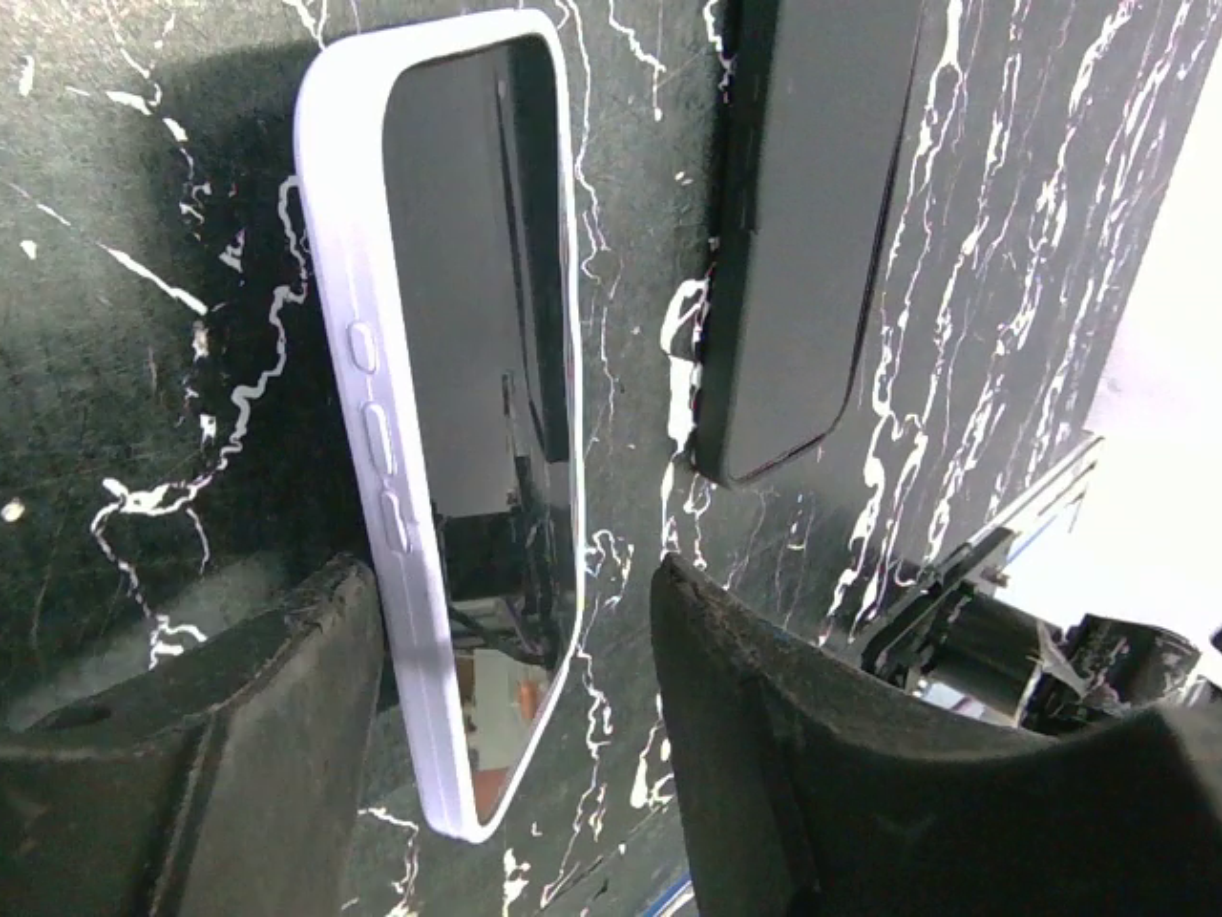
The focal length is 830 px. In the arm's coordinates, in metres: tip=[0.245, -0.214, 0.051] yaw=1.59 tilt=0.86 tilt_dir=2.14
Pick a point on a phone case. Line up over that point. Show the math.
Phone case: pixel (361, 65)
Where the gripper would land: (492, 550)
Error right in the image ≈ -0.018 m
Error up in the image ≈ 0.081 m
Image right, in the arm's axes = (cos(yaw), sin(yaw)) = (cos(1.59), sin(1.59)) = (-0.019, 1.000)
Image up, in the arm's axes = (-sin(yaw), cos(yaw)) = (-1.000, -0.019)
Move = error right × image right + error up × image up = -0.018 × (-0.019, 1.000) + 0.081 × (-1.000, -0.019) = (-0.081, -0.020) m
Goal = tip + move = (0.245, -0.214) + (-0.081, -0.020) = (0.164, -0.234) m
Length of the move = √((-0.081)² + (-0.020)²) = 0.083 m
Lined up before the move (within 0.02 m)? 0.083 ≥ 0.02, so no
